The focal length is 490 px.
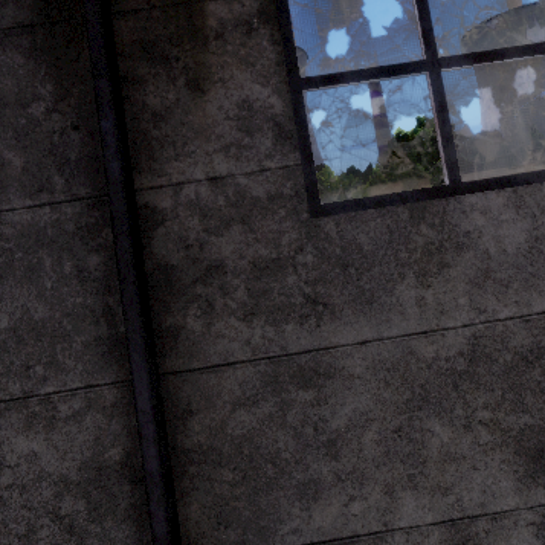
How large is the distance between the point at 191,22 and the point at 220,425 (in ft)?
9.92

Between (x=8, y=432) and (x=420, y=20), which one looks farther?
(x=8, y=432)

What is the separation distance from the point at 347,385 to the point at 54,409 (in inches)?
83.7

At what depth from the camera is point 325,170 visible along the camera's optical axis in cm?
2178

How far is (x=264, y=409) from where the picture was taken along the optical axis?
12.3 feet

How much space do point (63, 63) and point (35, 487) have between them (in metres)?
3.10

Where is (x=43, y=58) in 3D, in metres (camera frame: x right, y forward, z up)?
(-1.75, 3.59, 1.64)

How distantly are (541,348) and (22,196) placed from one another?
158 inches

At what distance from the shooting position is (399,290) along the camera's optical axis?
144 inches

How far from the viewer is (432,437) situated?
3731 mm

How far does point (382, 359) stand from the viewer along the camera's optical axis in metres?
3.70

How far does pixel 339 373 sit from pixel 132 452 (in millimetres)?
1596

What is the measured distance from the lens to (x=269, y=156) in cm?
361

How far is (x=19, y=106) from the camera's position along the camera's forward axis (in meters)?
3.63

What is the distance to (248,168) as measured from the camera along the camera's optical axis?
3.62 metres

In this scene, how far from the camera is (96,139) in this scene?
11.9 ft

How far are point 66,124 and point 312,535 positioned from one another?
3.50 m

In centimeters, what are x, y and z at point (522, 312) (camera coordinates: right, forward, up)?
(187, 365, -28)

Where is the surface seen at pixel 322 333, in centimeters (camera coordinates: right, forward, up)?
(38, 370, -43)
